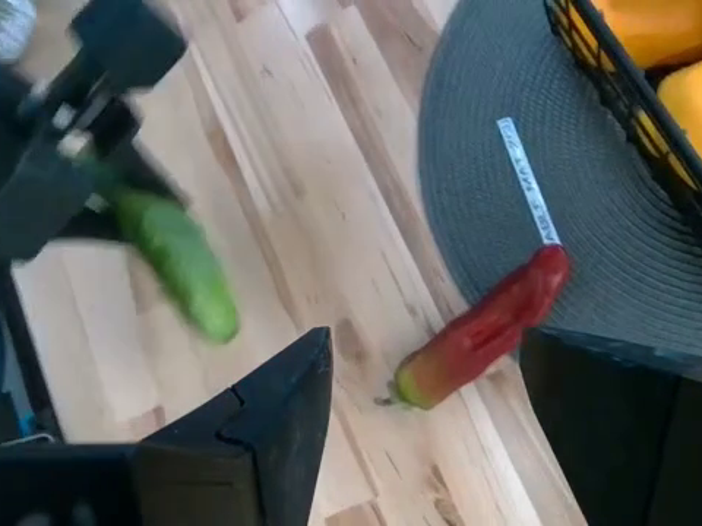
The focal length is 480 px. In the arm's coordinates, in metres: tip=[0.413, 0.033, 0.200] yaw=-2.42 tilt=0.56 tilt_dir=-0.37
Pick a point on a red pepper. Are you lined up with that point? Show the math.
Red pepper: pixel (477, 335)
Where the gripper would land: (487, 334)
Error right in the image ≈ -0.006 m
Error up in the image ≈ 0.000 m
Image right, in the arm's axes = (cos(yaw), sin(yaw)) = (cos(-2.42), sin(-2.42)) = (-0.751, -0.661)
Image up, in the arm's axes = (-sin(yaw), cos(yaw)) = (0.661, -0.751)
Move = error right × image right + error up × image up = -0.006 × (-0.751, -0.661) + 0.000 × (0.661, -0.751) = (0.005, 0.004) m
Goal = tip + move = (0.413, 0.033) + (0.005, 0.004) = (0.418, 0.037) m
Distance to move = √(0.005² + 0.004²) = 0.006 m
Lined up (within 0.02 m)? 0.006 < 0.02, so yes
